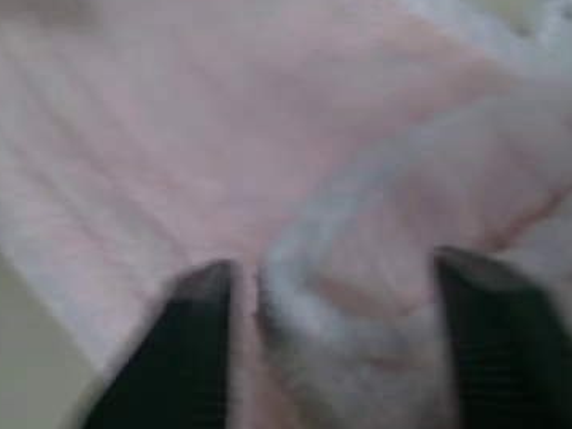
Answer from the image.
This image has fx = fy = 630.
the spot at (172, 97) distance from lens ... 0.149 m
deeper object, the spot at (510, 53) vs the spot at (539, 145) ... the spot at (510, 53)
range offset the spot at (466, 207) behind the spot at (474, 415) ... 0.042 m
camera depth of the spot at (116, 294) ... 0.124 m
the spot at (280, 150) distance from viewpoint ... 0.138 m
3D dist the spot at (280, 150) to the spot at (466, 207) ... 0.042 m
